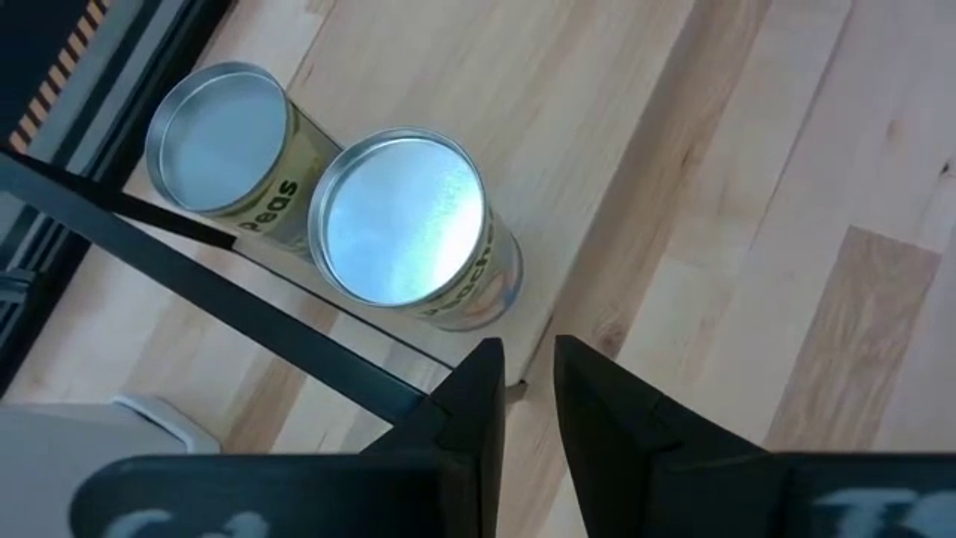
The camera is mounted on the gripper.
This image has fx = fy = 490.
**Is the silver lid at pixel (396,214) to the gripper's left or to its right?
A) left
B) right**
A

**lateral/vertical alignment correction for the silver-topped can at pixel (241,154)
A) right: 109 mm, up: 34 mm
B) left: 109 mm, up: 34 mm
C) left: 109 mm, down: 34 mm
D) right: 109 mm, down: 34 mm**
B

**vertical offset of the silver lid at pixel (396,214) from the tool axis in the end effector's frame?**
up: 15 mm

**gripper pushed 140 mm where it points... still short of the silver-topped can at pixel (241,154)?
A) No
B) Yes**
A

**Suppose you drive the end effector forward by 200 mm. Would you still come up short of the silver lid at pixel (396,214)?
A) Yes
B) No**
B

